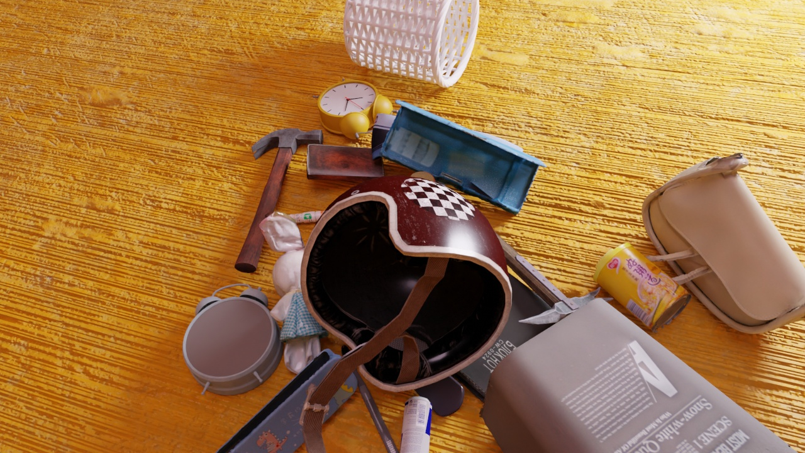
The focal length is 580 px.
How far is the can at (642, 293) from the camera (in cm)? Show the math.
Edge pixels: (605, 253), (677, 316)
Real span across the view ~ 12.2 cm
Span in the image = sqrt((677 - 605)**2 + (316 - 253)**2) = 96 px
Depth = focal length * real span / span in the image = 580 * 12.2 / 96 = 73.7 cm
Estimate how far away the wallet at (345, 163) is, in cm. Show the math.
Edge pixels: (306, 161), (383, 166)
Real span across the view ~ 12.5 cm
Span in the image = sqrt((383 - 306)**2 + (166 - 161)**2) = 77 px
Depth = focal length * real span / span in the image = 580 * 12.5 / 77 = 94.2 cm
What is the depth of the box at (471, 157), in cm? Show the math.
Edge pixels: (390, 126), (530, 186)
Real span across the view ~ 22.0 cm
Span in the image = sqrt((530 - 390)**2 + (186 - 126)**2) = 152 px
Depth = focal length * real span / span in the image = 580 * 22.0 / 152 = 83.9 cm
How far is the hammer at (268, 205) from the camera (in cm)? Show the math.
Edge pixels: (313, 130), (238, 271)
Real span across the view ~ 25.3 cm
Span in the image = sqrt((313 - 238)**2 + (271 - 130)**2) = 160 px
Depth = focal length * real span / span in the image = 580 * 25.3 / 160 = 91.7 cm
